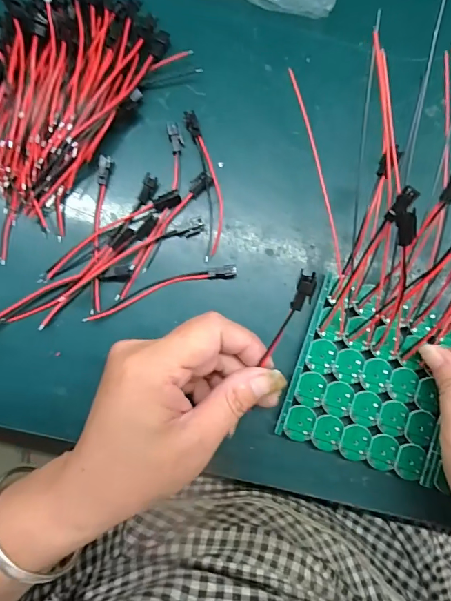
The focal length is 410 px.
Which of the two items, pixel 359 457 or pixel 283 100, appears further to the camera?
pixel 283 100

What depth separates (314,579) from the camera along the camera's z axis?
0.29 m

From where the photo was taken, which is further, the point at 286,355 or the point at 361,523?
the point at 361,523

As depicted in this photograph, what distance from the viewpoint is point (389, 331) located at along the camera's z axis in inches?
10.37

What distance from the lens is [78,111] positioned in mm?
254

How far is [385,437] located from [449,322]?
0.08m

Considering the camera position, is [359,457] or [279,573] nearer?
[359,457]

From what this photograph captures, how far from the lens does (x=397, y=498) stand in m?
0.26

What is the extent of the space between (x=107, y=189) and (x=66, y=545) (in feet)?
0.68

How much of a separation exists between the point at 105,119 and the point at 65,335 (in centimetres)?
14.1

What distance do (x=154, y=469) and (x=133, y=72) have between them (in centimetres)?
24.5

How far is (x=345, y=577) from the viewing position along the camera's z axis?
30.7 cm

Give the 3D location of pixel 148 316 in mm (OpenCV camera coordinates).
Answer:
(-51, 10, 273)

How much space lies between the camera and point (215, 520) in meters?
0.31

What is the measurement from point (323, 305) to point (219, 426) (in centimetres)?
10.8

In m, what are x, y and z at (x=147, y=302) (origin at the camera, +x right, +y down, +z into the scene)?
(-0.052, 0.002, 0.272)

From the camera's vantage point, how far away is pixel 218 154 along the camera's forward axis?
0.28 metres

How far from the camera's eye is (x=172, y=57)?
11.01 inches

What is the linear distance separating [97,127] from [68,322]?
0.416 ft

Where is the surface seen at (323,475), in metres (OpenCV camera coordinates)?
(0.063, 0.113, 0.264)

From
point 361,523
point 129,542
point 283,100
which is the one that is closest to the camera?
point 283,100

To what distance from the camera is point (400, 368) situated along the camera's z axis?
26.5 centimetres

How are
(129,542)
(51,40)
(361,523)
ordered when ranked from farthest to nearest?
(361,523), (129,542), (51,40)
